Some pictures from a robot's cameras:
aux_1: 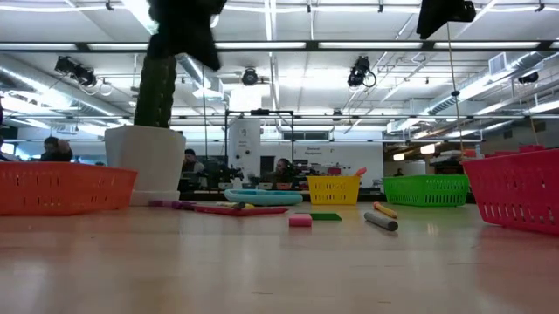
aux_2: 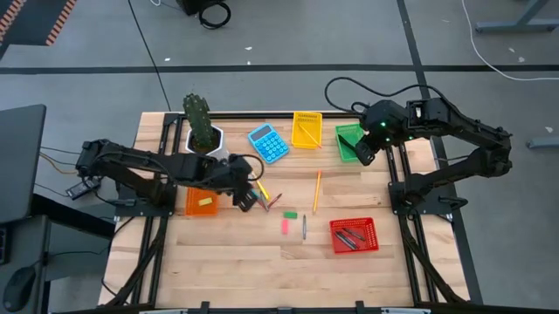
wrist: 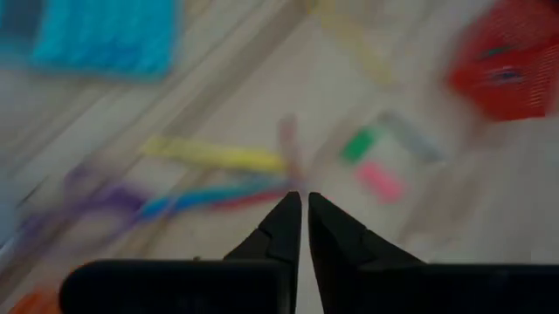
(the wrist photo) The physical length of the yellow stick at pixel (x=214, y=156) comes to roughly 14 cm.
